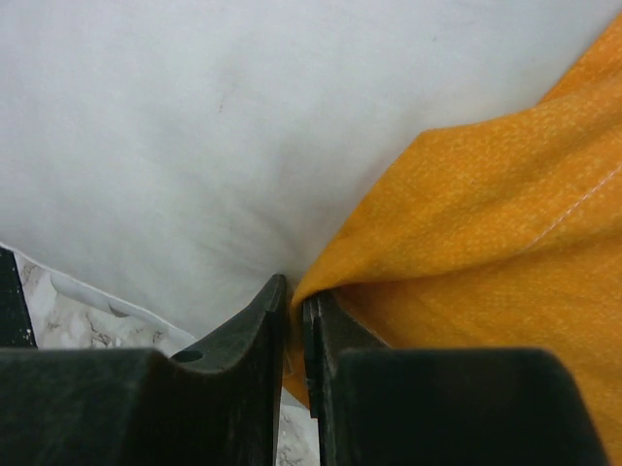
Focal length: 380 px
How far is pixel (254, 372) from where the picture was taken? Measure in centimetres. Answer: Relative to the camera, pixel (254, 372) sits at a depth of 6.1 cm.
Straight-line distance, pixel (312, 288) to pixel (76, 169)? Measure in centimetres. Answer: Measured point to point, pixel (312, 288) and pixel (76, 169) are 11.8 cm apart.
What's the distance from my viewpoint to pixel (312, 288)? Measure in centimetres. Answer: The z-distance from the camera to pixel (312, 288) is 12.3 cm.
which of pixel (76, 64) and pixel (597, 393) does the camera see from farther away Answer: Looking at pixel (76, 64) and pixel (597, 393), the one further back is pixel (76, 64).
